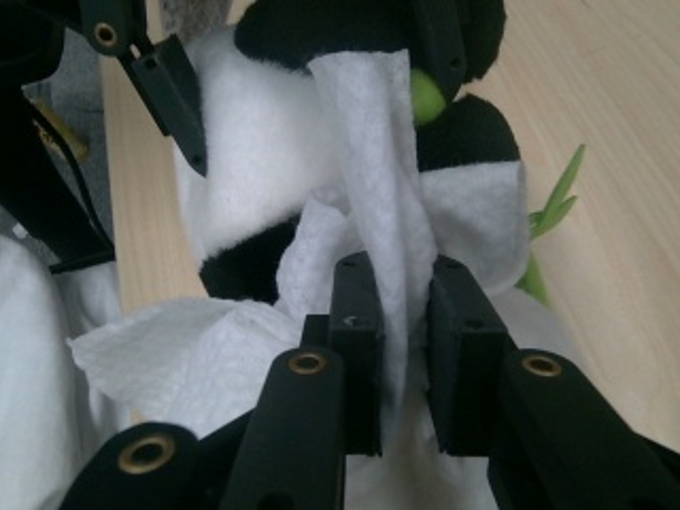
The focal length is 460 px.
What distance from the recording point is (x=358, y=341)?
7.3cm

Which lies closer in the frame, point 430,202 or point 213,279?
point 430,202

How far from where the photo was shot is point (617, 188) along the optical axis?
254 millimetres

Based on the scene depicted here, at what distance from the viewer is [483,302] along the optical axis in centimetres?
8.0

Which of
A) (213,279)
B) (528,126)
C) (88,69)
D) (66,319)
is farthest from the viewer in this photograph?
(88,69)

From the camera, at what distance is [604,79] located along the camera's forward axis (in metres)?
0.285

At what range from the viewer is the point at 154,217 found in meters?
0.282

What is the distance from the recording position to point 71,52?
1331mm

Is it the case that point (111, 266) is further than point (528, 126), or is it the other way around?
point (111, 266)

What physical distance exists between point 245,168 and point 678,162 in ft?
0.830

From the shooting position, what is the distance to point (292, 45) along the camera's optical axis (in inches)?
5.15

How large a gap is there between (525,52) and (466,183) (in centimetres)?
25.2

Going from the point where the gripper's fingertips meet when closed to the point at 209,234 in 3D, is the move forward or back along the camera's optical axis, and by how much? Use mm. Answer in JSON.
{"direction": "forward", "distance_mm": 31}

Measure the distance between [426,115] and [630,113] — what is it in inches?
8.40

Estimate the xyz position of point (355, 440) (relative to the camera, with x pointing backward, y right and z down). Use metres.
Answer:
(-0.078, 0.003, 0.031)

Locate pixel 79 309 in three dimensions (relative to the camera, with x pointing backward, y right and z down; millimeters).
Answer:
(-354, -198, 41)

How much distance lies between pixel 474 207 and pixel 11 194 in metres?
0.469

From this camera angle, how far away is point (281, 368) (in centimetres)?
6.8

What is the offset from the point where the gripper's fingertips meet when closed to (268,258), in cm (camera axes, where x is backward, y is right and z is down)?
(-2.7, -3.3, -0.6)

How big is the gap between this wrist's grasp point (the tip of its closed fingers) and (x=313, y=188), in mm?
33

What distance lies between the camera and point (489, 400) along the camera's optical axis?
0.242ft

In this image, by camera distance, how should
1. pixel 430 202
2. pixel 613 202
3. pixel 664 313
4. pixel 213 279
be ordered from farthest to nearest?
1. pixel 613 202
2. pixel 664 313
3. pixel 213 279
4. pixel 430 202

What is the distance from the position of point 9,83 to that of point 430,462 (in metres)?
0.370

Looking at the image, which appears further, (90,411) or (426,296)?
(90,411)

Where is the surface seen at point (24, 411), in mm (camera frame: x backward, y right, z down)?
(-282, -191, 95)

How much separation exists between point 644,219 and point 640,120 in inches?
2.71

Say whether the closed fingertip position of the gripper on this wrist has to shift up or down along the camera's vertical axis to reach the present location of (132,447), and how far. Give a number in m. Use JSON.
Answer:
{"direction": "down", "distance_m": 0.017}
